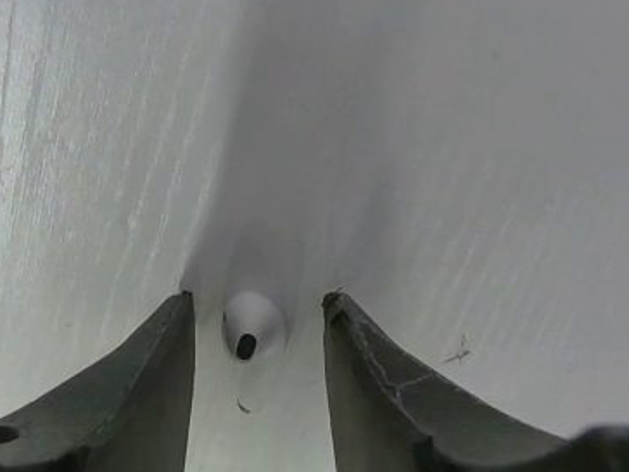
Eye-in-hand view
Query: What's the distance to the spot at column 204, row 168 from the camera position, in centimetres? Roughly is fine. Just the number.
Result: 14
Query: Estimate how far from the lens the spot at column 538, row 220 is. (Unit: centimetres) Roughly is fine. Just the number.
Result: 15
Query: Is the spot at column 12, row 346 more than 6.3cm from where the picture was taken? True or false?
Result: true
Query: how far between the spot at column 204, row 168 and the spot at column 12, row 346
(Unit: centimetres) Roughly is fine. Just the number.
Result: 6
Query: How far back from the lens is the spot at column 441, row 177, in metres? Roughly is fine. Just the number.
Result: 0.14
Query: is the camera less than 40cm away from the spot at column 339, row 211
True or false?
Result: true
